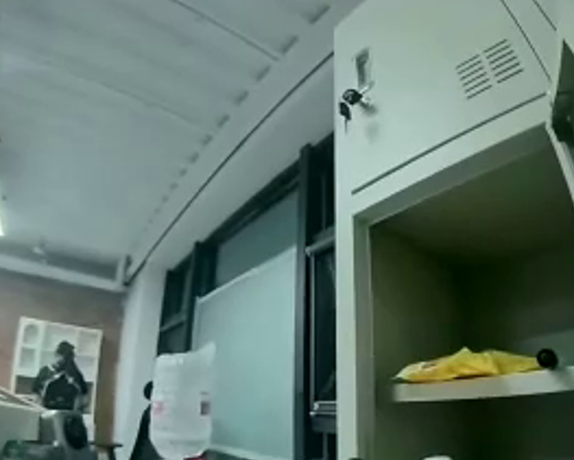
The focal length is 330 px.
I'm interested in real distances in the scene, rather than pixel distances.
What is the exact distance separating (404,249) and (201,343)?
252.4 centimetres

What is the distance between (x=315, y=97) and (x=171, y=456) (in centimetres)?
183.6

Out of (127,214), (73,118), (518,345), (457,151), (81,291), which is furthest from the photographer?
(81,291)

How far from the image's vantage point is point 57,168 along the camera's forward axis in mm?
2723

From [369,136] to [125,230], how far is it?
3.821 meters

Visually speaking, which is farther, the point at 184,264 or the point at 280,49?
the point at 184,264

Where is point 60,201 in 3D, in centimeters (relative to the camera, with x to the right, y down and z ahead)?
(-230.0, -35.1, 314.1)

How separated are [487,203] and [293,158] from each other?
1906 millimetres

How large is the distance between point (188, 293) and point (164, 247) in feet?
2.388

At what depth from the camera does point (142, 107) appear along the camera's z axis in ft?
7.350

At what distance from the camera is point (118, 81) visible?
6.662 ft

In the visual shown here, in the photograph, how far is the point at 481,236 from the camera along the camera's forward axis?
0.488 m

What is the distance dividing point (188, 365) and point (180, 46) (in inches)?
67.76

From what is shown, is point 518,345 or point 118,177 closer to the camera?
point 518,345

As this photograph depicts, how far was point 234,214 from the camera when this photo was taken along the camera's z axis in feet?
9.543

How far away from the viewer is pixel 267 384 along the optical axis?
1762 millimetres

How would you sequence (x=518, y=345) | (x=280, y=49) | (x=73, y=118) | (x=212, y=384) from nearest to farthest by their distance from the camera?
(x=518, y=345)
(x=212, y=384)
(x=280, y=49)
(x=73, y=118)

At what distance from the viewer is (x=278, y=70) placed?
6.350 ft

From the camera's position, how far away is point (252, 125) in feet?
6.866

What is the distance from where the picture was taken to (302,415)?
50.53 inches

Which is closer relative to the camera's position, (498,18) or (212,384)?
(498,18)

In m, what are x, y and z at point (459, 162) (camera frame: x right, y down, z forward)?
(0.172, -0.074, 0.309)

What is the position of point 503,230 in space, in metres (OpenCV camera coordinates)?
(0.341, -0.010, 0.460)
